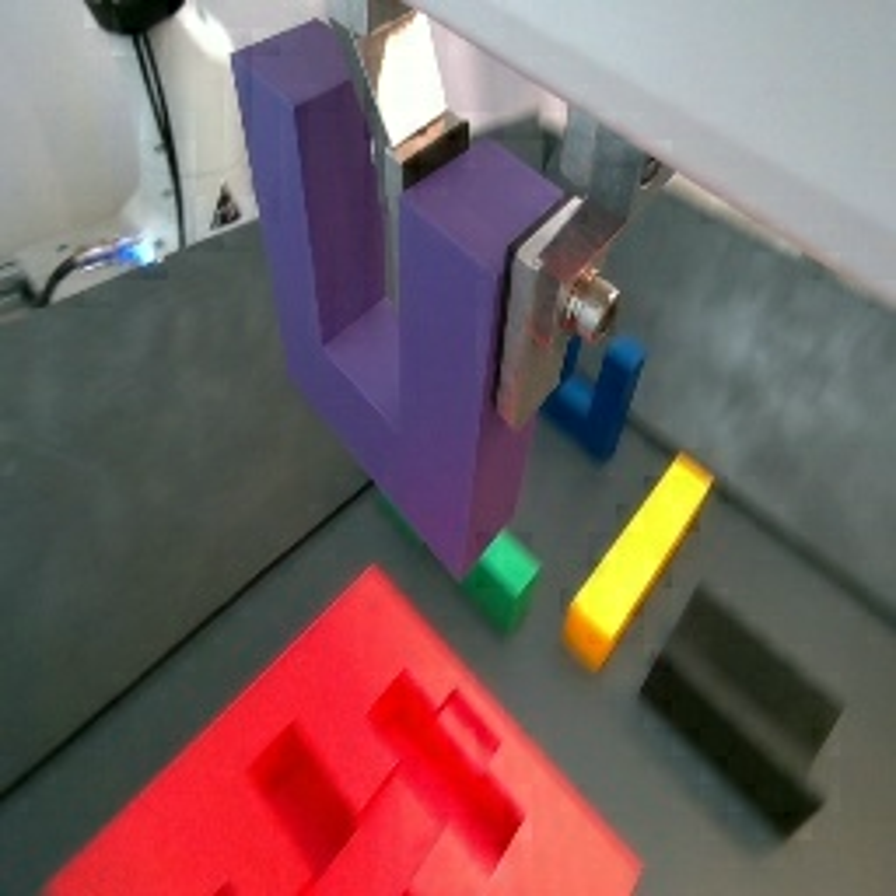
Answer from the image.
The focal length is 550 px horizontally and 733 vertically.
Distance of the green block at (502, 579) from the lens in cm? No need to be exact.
44 centimetres
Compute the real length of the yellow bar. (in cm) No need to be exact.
21 centimetres
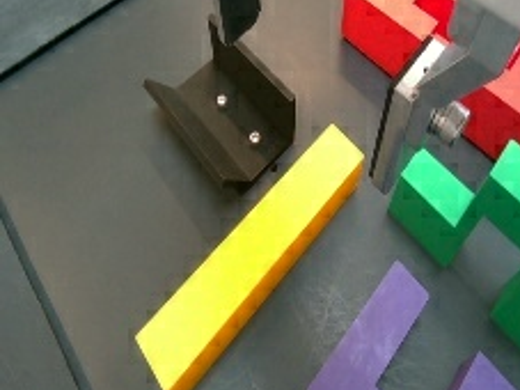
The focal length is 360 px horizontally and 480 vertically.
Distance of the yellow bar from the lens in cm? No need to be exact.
24 centimetres
